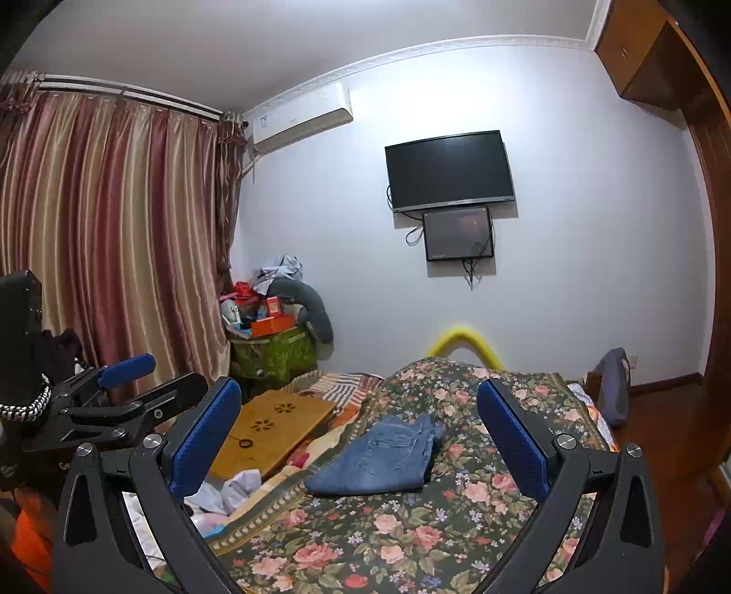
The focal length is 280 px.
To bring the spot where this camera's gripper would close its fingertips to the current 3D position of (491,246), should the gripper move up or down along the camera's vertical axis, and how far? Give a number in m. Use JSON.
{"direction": "up", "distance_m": 0.359}

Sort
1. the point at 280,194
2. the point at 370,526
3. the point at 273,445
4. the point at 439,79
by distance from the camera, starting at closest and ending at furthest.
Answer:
1. the point at 370,526
2. the point at 273,445
3. the point at 439,79
4. the point at 280,194

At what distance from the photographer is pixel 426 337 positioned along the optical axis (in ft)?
5.750

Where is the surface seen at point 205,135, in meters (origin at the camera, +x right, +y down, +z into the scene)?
(-1.252, -1.395, 1.792)

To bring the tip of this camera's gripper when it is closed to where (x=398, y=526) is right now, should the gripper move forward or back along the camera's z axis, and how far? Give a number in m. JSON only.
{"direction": "forward", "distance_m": 0.217}

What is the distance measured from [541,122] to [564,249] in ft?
2.693

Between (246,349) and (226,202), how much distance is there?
1206 mm

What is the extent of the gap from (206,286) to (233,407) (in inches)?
76.37

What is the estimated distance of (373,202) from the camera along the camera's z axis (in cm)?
175.9

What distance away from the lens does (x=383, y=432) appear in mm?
650

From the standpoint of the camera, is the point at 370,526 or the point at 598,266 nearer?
the point at 370,526

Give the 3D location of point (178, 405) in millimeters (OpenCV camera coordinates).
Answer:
(-95, 54, 122)

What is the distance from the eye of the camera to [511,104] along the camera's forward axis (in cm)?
125.9

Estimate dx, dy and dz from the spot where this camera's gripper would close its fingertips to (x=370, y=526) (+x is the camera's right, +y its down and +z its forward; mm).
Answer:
(20, 316, 216)

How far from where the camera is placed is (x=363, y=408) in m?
0.909

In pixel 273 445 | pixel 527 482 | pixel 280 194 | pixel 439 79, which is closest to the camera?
pixel 527 482

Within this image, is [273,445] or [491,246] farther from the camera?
[491,246]

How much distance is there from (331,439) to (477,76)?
7.105 ft

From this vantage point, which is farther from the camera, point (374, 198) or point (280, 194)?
point (280, 194)

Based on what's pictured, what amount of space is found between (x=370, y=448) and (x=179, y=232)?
1.812m

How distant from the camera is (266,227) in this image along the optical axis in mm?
2133

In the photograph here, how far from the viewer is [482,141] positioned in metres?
1.340

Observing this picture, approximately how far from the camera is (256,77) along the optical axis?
1.557 meters

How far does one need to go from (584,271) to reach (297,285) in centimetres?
186.4

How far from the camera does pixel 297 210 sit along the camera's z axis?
78.65 inches

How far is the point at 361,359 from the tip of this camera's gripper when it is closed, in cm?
186.7

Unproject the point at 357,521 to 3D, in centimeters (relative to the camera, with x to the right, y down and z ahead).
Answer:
(0.0, 35.4, 36.1)
